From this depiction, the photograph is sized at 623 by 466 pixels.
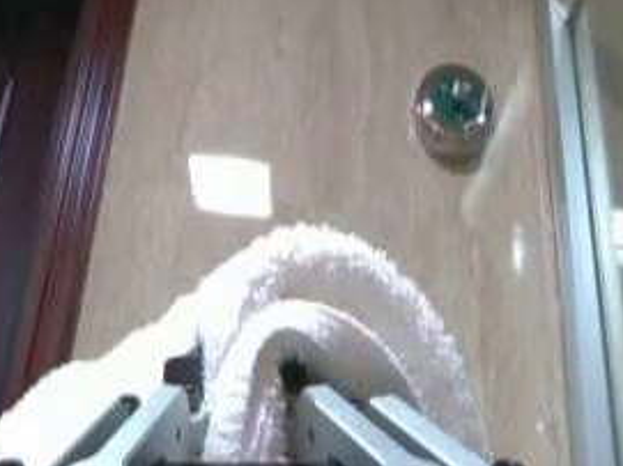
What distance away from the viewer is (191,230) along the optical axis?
2.740 feet

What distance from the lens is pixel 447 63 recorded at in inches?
35.47

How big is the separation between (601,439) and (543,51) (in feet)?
1.179

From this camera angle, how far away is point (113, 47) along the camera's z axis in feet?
2.963

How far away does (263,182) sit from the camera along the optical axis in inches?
34.03

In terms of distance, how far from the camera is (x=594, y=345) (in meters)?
0.790

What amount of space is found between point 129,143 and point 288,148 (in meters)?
0.189

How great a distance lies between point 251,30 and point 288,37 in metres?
0.047

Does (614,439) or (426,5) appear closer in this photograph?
(614,439)

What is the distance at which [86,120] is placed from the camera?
2.822 feet

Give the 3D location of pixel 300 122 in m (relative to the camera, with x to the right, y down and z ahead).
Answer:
(-0.018, -0.101, 0.895)

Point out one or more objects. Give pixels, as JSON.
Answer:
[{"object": "towel", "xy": [336, 294]}]

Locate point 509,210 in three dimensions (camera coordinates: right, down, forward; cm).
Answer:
(21.4, -2.3, 87.6)

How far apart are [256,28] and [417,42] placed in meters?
0.201

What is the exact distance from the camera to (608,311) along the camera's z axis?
0.798 meters

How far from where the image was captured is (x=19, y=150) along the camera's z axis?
96.5cm
